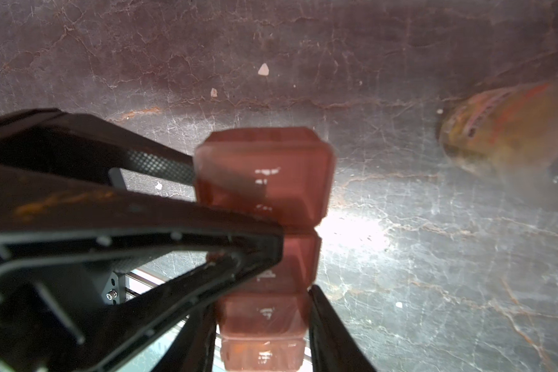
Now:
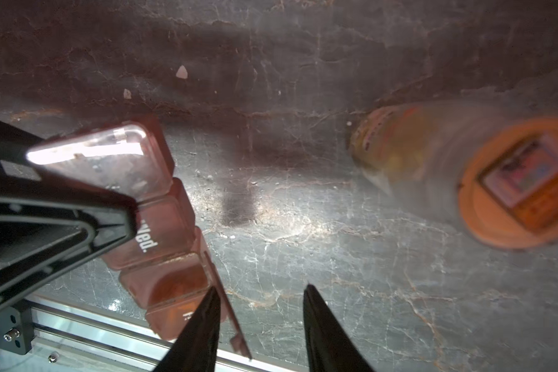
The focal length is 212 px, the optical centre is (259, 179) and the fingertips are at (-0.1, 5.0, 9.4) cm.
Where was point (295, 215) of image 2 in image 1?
[370, 208]
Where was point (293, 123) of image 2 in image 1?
[374, 113]
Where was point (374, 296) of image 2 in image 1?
[461, 304]
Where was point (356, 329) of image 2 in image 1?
[436, 338]
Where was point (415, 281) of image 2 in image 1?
[517, 292]
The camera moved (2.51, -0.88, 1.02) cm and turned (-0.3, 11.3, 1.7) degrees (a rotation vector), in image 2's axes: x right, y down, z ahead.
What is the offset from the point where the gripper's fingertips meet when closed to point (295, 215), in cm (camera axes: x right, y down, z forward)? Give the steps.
In image 1: (370, 208)
Lens distortion: small
Corrected for the turn = (370, 208) rotated by (0.3, -11.3, -1.7) degrees = (322, 202)
Shift in x = 322 - 295 = 27 px
Pixels from centre = 322 - 259 = 63 px
Depth = (focal length × move right - pixels from centre × move ahead) / shift = (212 × 2.51 - 63 × 1.02) / 27 = (532.12 - 64.26) / 27 = 467.86 / 27 = 17.3 cm
Right of the camera ≈ 2.9 cm
Down from the camera ≈ 2.7 cm
From the fingertips = (right, down, depth) - fingertips = (2.9, 2.7, 17.3) - (-0.1, 5.0, 9.4) = (3.0, -2.3, 7.9) cm
Is that point where the fingertips would close? no
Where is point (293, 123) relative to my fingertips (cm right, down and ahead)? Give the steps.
In image 1: (374, 113)
Lens distortion: small
Corrected for the turn = (374, 113) rotated by (0.3, -11.3, -1.7) degrees = (323, 115)
Shift in x = 323 - 293 = 30 px
Pixels from centre = 323 - 259 = 64 px
Depth = (focal length × move right - pixels from centre × move ahead) / shift = (212 × 2.51 - 64 × 1.02) / 30 = (532.12 - 65.28) / 30 = 466.84 / 30 = 15.6 cm
Right of the camera ≈ 2.5 cm
Down from the camera ≈ -3.9 cm
From the fingertips = (right, down, depth) - fingertips = (2.5, -3.9, 15.6) - (-0.1, 5.0, 9.4) = (2.6, -8.9, 6.2) cm
Is that point where the fingertips would close? no
